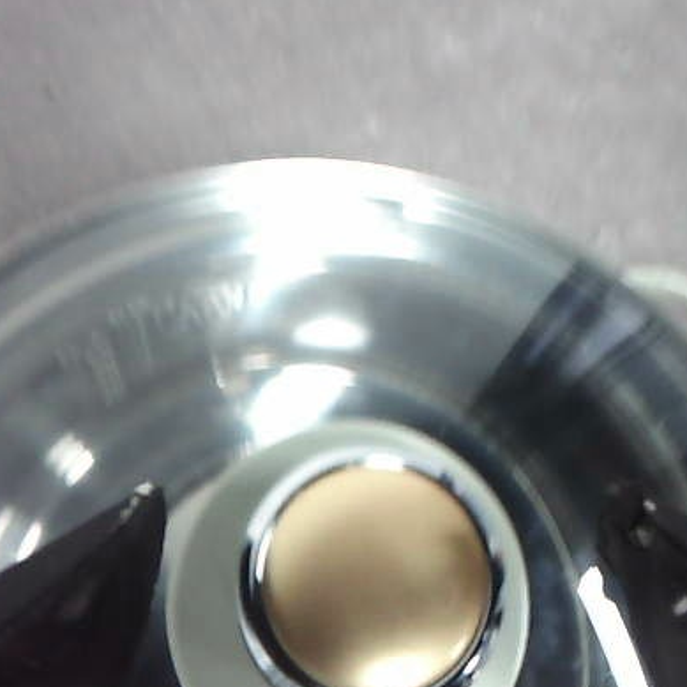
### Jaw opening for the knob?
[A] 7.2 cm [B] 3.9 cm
B

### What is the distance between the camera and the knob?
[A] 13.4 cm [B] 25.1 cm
A

